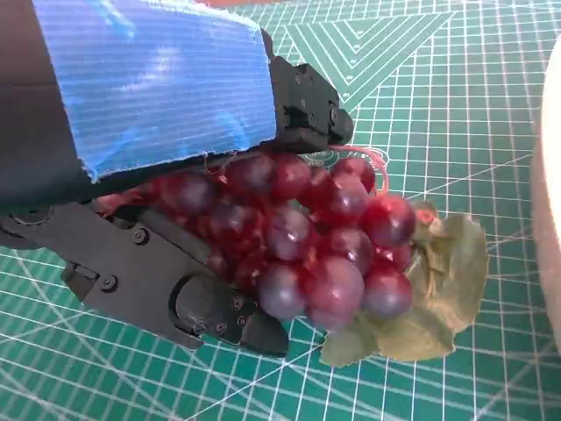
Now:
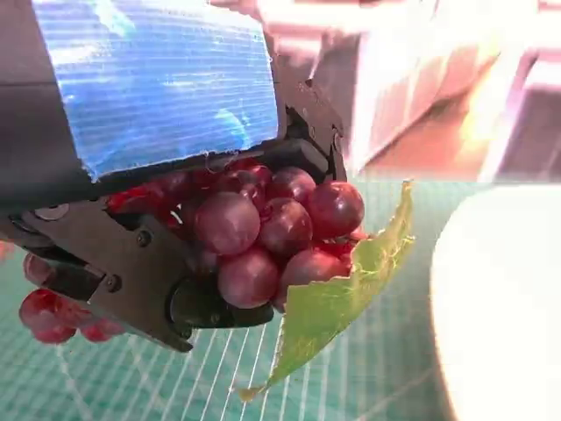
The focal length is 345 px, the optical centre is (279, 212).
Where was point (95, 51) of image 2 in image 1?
moved
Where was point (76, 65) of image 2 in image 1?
moved
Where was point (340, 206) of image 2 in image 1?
moved
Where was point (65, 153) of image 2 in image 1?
on the gripper
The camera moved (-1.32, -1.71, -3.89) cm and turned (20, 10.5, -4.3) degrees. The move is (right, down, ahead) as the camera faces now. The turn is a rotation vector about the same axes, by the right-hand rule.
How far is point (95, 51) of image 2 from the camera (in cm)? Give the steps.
Match in image 1: it moved, so can't triangulate
Depth by eye ≈ 5.4 cm
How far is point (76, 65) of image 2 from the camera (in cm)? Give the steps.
Match in image 1: it moved, so can't triangulate
Depth by eye ≈ 5.2 cm
